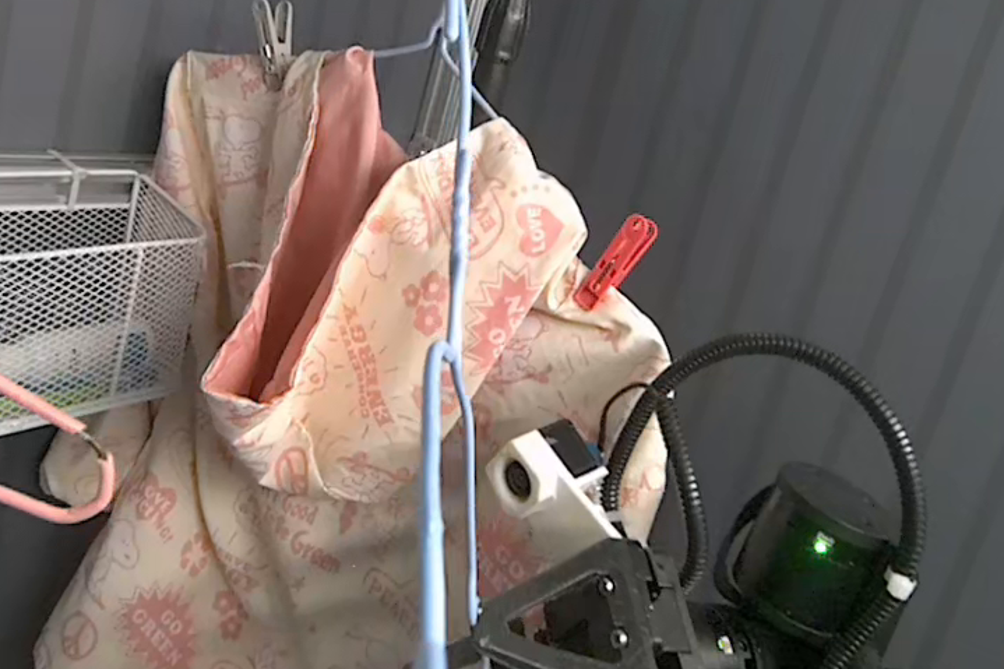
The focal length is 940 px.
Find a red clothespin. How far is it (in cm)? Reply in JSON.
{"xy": [630, 242], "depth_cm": 49.9}
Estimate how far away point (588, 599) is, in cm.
39.8
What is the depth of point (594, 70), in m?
0.887
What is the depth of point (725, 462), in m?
0.831
